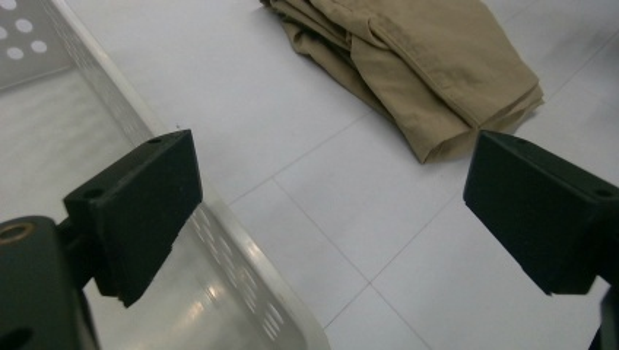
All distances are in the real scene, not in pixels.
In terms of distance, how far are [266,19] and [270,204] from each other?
207 mm

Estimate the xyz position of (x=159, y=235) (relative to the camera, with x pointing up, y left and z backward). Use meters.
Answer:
(-0.015, 0.036, -0.077)

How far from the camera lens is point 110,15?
0.943 ft

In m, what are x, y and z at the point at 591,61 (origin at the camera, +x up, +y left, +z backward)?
(0.120, -0.303, -0.335)

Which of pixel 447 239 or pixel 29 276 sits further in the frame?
pixel 447 239

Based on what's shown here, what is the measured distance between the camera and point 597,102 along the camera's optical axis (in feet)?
0.977

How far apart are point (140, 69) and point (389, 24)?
0.647 feet

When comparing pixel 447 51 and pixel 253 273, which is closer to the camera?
pixel 253 273

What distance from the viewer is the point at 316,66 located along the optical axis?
28.3cm

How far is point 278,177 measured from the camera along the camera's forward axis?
0.212 metres

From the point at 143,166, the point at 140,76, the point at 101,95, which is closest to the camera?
the point at 143,166

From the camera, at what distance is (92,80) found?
0.677 ft

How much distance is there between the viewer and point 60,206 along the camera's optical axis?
181 millimetres

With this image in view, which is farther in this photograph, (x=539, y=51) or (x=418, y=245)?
(x=539, y=51)

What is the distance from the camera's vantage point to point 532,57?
327mm

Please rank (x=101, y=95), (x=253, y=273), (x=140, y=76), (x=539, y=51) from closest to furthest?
(x=253, y=273) < (x=101, y=95) < (x=140, y=76) < (x=539, y=51)

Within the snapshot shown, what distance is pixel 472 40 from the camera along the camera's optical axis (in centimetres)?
23.2

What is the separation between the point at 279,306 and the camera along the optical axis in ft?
0.326

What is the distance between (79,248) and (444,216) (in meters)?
0.203

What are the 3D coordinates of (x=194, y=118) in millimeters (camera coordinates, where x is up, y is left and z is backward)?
(41, 83, -231)

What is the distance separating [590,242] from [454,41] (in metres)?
0.204

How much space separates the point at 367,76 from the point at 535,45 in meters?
0.232

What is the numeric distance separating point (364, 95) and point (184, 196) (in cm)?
20.5
